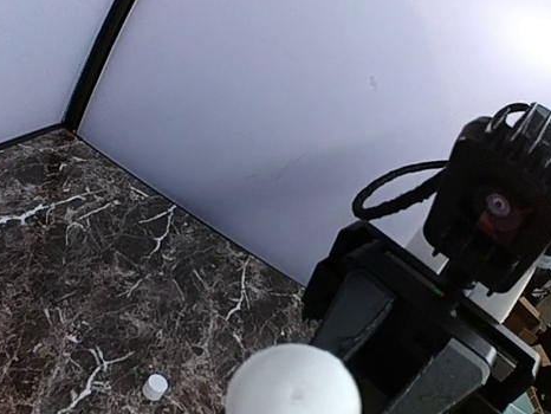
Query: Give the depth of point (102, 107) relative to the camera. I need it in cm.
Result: 81.2
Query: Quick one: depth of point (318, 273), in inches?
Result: 6.8
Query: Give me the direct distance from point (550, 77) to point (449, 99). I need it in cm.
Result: 21.5
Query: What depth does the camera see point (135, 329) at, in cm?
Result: 48.4
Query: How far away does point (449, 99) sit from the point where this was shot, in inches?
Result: 26.7
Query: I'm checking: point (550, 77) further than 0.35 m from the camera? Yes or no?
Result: Yes.
